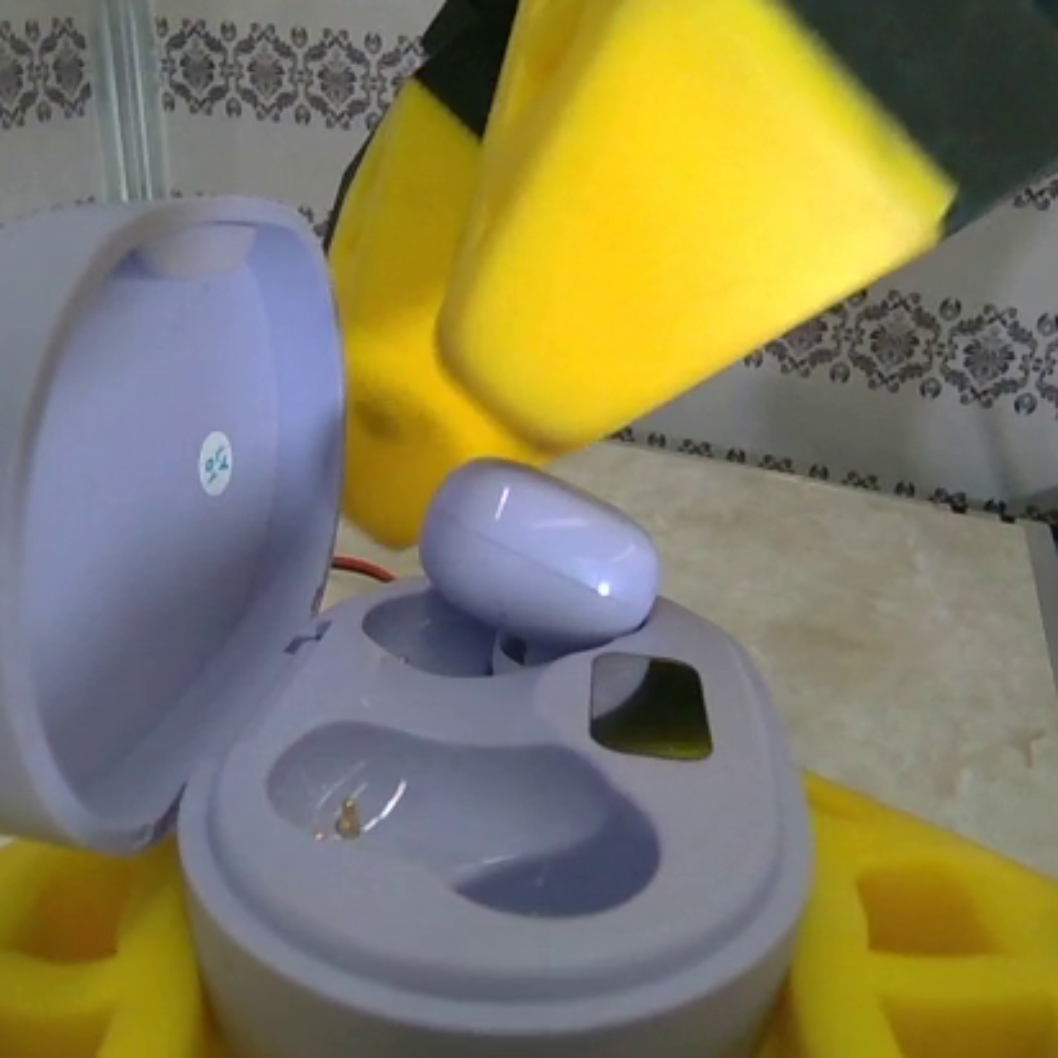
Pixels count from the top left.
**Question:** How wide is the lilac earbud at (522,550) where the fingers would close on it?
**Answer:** Approximately 2.0 centimeters.

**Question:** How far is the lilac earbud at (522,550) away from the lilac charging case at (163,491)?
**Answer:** Approximately 2.9 centimeters.

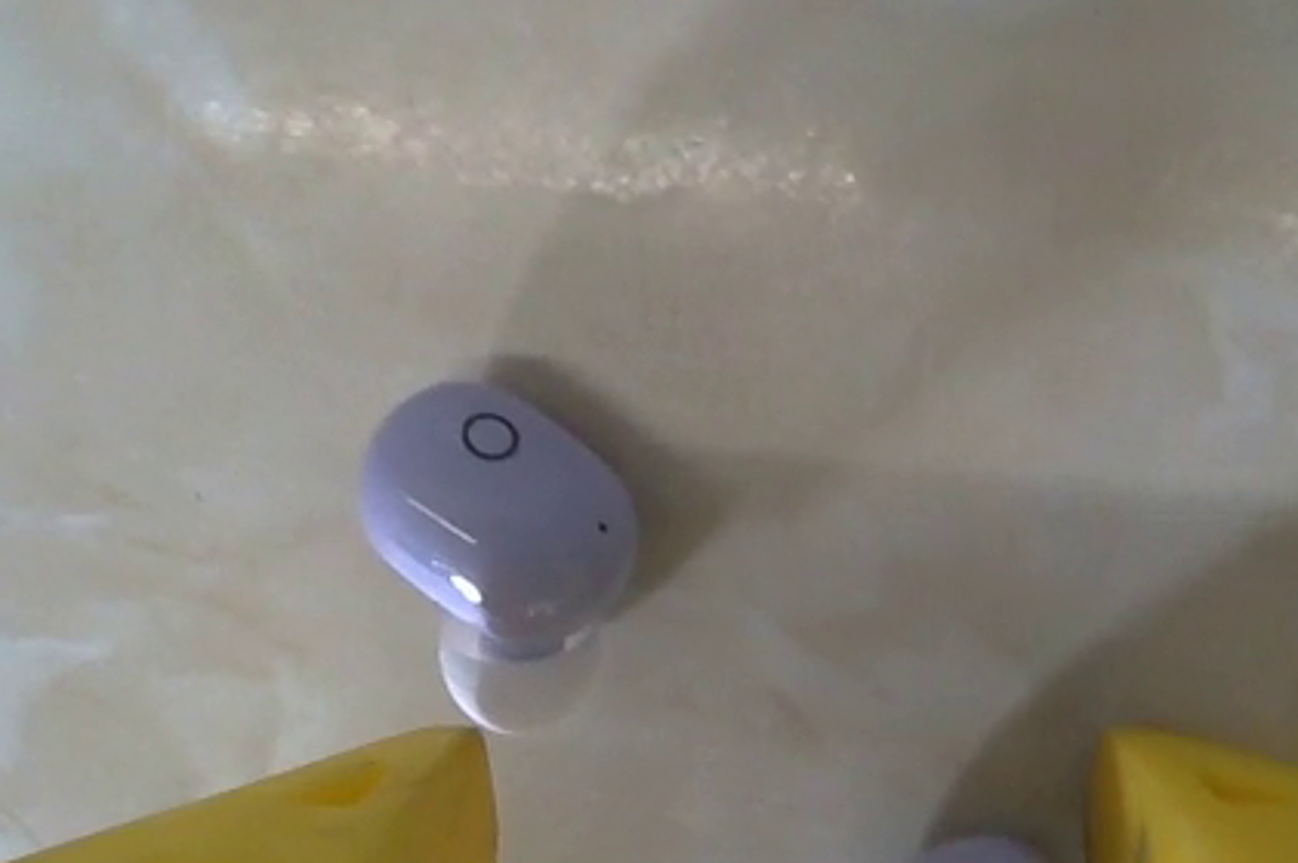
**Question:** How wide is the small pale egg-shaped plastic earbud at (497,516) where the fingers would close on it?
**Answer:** Approximately 1.5 centimeters.

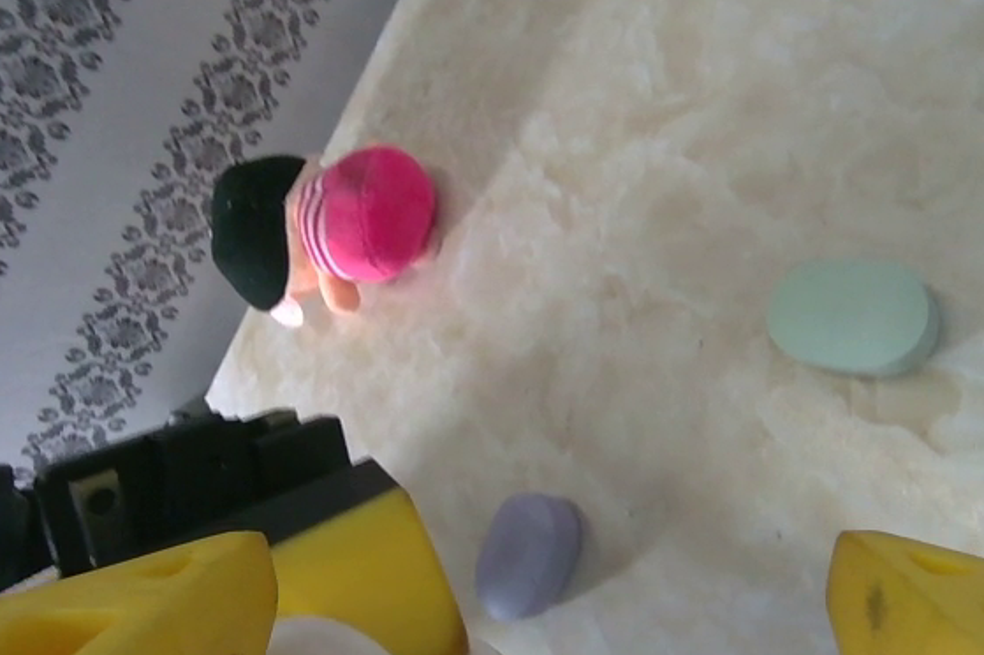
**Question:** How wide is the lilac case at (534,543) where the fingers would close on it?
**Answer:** Approximately 4.4 centimeters.

